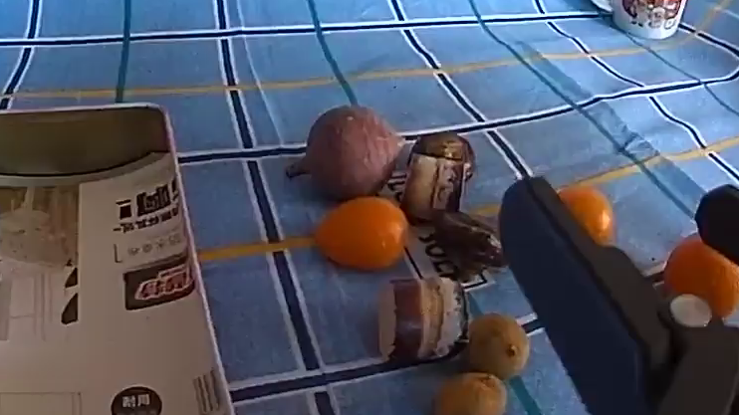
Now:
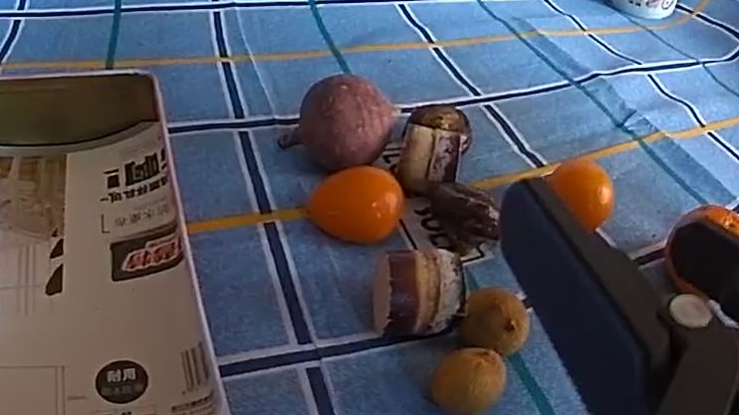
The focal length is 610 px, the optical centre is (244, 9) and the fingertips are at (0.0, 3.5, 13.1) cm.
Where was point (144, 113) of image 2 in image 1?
[155, 145]
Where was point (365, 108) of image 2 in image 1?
[370, 139]
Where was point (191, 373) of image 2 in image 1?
[204, 399]
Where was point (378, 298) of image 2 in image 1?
[384, 324]
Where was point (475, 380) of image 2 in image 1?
[477, 404]
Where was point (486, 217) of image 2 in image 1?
[488, 245]
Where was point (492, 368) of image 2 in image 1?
[493, 392]
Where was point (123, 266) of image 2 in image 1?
[137, 295]
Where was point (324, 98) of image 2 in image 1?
[331, 129]
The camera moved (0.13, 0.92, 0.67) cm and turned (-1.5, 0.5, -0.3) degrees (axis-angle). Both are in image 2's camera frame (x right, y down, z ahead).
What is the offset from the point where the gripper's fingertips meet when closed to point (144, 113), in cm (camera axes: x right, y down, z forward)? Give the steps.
In image 1: (155, 145)
Lens distortion: too large to triangulate
Estimated depth ≈ 31.0 cm
Right of the camera ≈ -5.2 cm
Down from the camera ≈ 5.4 cm
Offset = (right, down, depth) - fingertips = (-5.2, 5.4, 31.0) - (0.0, 3.5, 13.1) = (-5.2, 1.9, 17.9) cm
If I closed now, would that point be between the fingertips? no
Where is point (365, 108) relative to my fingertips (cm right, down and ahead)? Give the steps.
In image 1: (370, 139)
Lens distortion: too large to triangulate
Estimated depth ≈ 28.9 cm
Right of the camera = (x - centre x) * depth / focal length = (365 - 244) * 28.9 / 610 = 5.7 cm
Down from the camera = (y - centre y) * depth / focal length = (108 - 9) * 28.9 / 610 = 4.7 cm
Offset = (right, down, depth) - fingertips = (5.7, 4.7, 28.9) - (0.0, 3.5, 13.1) = (5.7, 1.2, 15.8) cm
If I closed now, would that point be between the fingertips? no
